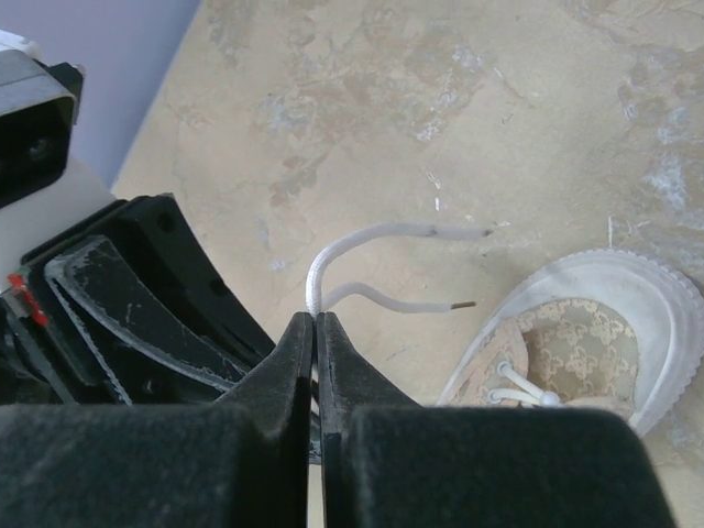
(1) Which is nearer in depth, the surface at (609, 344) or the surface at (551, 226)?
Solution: surface at (609, 344)
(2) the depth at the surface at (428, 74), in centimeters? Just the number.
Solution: 37.4
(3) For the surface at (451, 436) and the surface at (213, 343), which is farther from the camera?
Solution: surface at (213, 343)
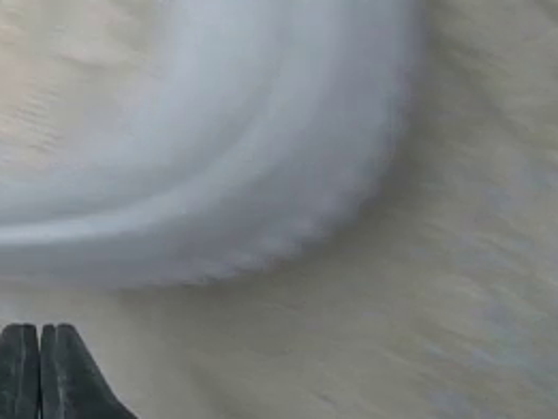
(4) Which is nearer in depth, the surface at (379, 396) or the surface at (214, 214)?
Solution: surface at (214, 214)
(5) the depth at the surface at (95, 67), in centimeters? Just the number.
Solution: 13.1
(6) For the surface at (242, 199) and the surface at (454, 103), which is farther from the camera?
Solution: surface at (454, 103)
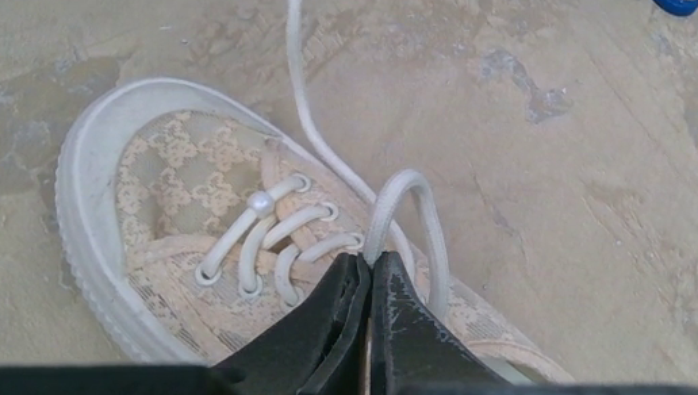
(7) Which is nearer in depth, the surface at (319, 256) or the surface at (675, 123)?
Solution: surface at (319, 256)
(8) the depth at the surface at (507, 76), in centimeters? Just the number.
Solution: 32.7
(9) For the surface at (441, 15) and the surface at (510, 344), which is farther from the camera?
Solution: surface at (441, 15)
